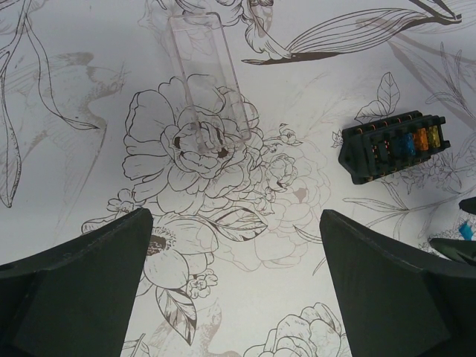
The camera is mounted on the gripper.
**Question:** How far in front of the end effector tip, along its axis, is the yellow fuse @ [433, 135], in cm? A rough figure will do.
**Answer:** 11 cm

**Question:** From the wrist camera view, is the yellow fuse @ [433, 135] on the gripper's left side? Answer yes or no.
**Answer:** no

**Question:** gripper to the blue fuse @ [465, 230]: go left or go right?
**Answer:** right

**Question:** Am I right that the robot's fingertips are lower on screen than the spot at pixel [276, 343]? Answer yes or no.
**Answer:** no

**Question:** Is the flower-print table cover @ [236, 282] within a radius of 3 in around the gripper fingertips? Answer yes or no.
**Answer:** no

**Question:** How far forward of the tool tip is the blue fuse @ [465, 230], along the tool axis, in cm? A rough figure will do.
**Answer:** 8 cm

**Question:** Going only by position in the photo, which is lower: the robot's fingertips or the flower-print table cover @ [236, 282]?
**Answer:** the flower-print table cover @ [236, 282]

